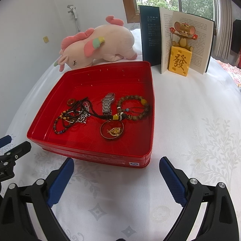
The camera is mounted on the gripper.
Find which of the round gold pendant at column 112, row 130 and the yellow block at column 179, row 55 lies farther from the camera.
yellow block

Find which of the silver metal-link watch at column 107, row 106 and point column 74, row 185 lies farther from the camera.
silver metal-link watch at column 107, row 106

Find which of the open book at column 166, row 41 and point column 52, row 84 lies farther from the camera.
point column 52, row 84

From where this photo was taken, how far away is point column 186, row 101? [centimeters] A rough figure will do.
24

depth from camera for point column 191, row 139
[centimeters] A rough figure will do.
19

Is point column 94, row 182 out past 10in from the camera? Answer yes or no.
no

